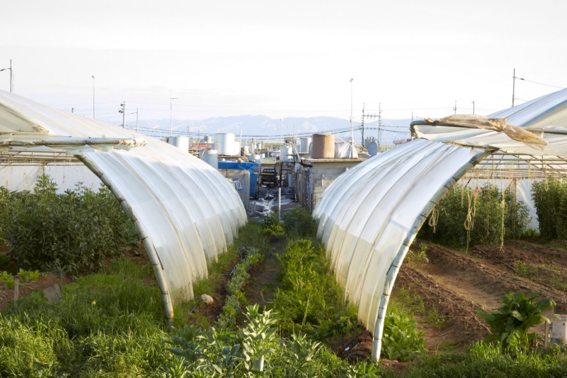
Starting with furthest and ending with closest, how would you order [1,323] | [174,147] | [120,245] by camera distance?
[174,147] → [120,245] → [1,323]

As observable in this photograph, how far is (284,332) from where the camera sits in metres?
6.80

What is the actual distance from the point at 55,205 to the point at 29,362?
5.08 m

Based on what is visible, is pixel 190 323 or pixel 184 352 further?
pixel 190 323

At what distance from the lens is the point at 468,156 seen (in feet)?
21.6

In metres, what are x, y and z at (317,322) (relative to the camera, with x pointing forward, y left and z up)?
(7.20, -0.44, -1.75)

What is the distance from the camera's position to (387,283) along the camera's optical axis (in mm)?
5789

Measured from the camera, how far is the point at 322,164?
64.8ft

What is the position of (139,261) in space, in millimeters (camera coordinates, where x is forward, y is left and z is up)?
(11084, 2867, -1455)

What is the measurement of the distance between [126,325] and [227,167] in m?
21.8

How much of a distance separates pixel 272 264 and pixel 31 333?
6.89 meters

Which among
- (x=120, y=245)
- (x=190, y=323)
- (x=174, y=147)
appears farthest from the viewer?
(x=174, y=147)

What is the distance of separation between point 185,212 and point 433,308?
172 inches

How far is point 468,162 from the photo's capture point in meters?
5.70

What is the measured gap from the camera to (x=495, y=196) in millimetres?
15075

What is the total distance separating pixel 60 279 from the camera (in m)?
8.92

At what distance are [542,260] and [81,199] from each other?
32.0ft

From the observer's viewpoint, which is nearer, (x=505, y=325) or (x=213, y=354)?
(x=213, y=354)

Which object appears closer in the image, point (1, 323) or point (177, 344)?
point (177, 344)

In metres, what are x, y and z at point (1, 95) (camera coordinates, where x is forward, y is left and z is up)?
(6.35, 3.18, 1.06)

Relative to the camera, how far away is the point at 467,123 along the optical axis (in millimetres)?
5196

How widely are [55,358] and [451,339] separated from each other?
14.7ft

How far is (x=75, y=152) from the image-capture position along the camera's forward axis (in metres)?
6.22
